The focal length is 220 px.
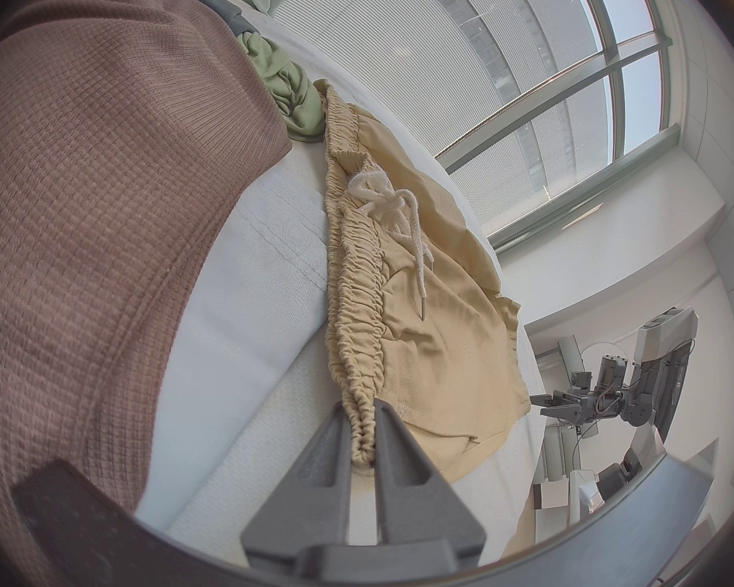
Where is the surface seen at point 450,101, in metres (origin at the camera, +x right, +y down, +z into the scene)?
(0.492, -1.091, 0.948)

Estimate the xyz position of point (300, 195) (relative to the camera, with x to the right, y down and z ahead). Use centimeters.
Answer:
(-3.9, -5.8, 11.8)

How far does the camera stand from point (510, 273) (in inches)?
74.66

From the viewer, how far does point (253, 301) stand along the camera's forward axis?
76 millimetres

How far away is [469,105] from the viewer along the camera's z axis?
96.9cm

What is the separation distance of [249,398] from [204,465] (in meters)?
0.026

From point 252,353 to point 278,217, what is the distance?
0.065m

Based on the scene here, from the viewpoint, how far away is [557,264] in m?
1.598

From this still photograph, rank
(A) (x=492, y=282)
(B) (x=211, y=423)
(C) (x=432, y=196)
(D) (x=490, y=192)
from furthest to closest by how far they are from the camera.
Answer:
(D) (x=490, y=192), (A) (x=492, y=282), (C) (x=432, y=196), (B) (x=211, y=423)

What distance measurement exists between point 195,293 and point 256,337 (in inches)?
1.03

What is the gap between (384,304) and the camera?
0.117 meters

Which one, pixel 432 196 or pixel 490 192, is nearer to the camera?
pixel 432 196

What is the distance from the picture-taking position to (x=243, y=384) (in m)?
0.064

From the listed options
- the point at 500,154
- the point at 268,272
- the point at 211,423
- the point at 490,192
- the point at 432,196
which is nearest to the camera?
the point at 211,423

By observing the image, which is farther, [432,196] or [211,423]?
[432,196]

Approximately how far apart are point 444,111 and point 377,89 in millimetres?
425

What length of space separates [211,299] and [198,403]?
3.4 cm

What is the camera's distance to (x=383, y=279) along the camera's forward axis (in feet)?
0.413

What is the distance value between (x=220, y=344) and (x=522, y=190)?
7.065 feet

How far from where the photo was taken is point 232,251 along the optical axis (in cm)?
7.4

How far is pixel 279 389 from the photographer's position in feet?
0.248

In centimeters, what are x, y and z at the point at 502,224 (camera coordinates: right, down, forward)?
(130.4, -65.7, 185.0)

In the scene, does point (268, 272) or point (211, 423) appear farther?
point (268, 272)
